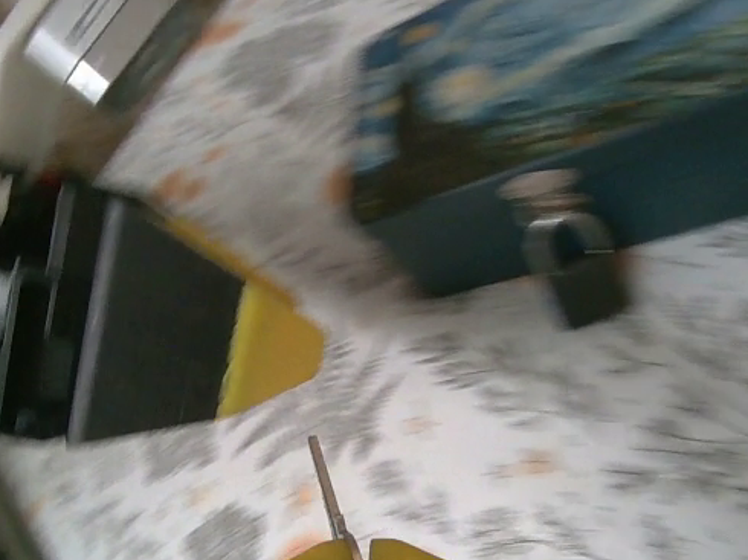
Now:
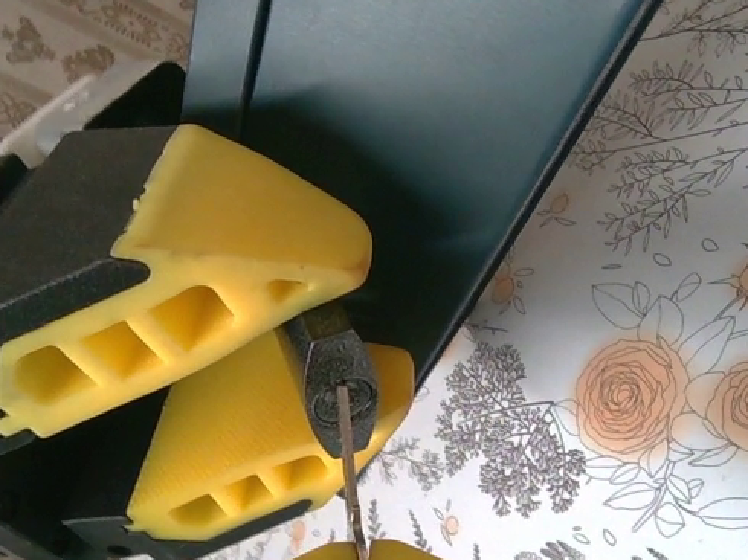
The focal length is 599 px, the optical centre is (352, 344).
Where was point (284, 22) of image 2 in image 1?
out of view
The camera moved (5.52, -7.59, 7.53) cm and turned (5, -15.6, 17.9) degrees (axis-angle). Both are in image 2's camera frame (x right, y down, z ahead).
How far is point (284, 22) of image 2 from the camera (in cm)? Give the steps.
Match in image 1: out of view, so can't triangulate
Estimated depth ≈ 10.1 cm
